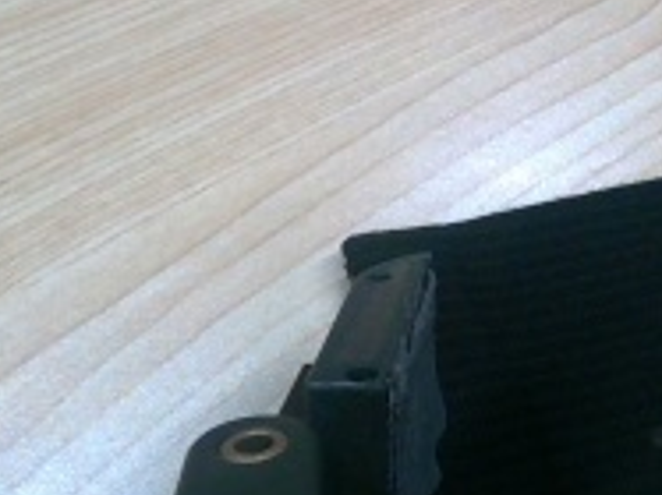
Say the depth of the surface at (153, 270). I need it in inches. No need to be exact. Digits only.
6
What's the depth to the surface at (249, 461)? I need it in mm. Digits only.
70
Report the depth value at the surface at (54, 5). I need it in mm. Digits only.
188
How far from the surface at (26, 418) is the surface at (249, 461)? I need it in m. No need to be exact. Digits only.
0.08
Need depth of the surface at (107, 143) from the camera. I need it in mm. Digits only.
166
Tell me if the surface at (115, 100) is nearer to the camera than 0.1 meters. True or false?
false
